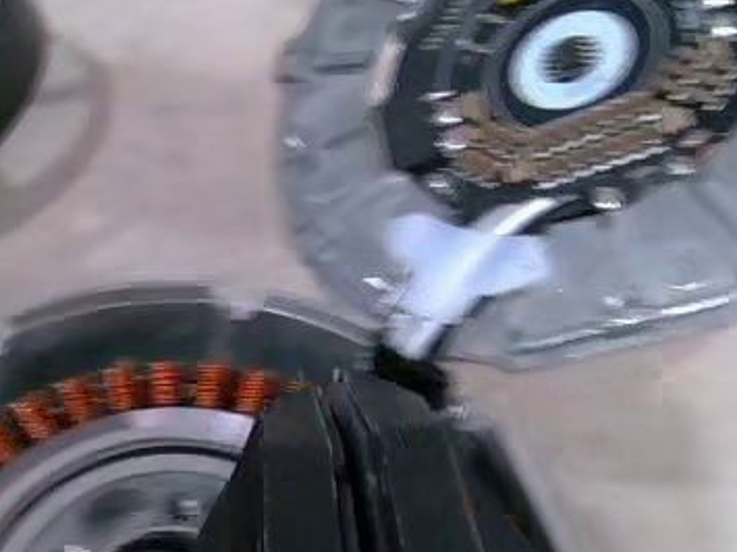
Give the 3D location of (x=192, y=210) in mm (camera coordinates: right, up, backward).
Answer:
(-36, 13, -164)

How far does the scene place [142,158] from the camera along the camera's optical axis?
0.17m

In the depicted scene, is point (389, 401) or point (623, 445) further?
point (623, 445)

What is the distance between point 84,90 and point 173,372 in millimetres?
100

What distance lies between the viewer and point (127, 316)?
0.11 meters

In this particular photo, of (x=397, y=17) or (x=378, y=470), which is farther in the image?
(x=397, y=17)

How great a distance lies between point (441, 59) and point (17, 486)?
87 mm

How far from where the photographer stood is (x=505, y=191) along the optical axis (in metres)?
0.12

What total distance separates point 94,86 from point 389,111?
0.293 feet

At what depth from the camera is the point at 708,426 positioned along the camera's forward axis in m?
0.14

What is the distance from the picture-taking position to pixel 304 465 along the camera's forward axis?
0.243ft

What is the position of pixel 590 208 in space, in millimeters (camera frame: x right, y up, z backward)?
(28, 8, -109)

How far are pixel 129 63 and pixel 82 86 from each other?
13 millimetres

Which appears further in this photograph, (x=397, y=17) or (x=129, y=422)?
(x=397, y=17)

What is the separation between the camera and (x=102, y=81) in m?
0.19

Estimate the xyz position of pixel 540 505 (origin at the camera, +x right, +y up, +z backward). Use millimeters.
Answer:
(18, -24, -85)

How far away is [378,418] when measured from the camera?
0.280ft

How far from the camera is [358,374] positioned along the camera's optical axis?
0.350 feet

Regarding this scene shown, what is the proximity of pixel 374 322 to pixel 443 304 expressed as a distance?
0.01 metres

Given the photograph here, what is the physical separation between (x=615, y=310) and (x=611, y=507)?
0.146 ft

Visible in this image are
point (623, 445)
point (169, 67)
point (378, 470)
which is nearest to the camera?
point (378, 470)

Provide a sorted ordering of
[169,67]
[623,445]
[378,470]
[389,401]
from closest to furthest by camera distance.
[378,470], [389,401], [623,445], [169,67]

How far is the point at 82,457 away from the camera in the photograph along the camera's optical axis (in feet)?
0.33
